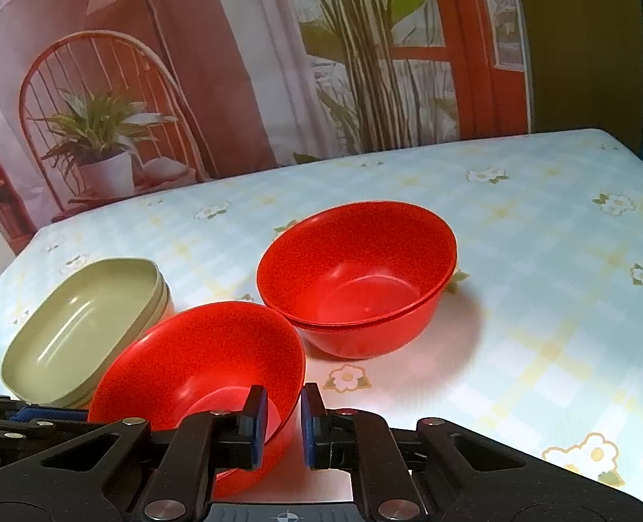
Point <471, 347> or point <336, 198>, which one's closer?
Point <471, 347>.

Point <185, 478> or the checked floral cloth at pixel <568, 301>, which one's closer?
Point <185, 478>.

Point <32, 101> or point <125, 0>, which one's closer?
Point <125, 0>.

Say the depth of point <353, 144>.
Roughly 57.9 cm.

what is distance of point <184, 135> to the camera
Roughly 61.5 cm.

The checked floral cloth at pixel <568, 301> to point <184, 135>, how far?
Roughly 59.8 cm.

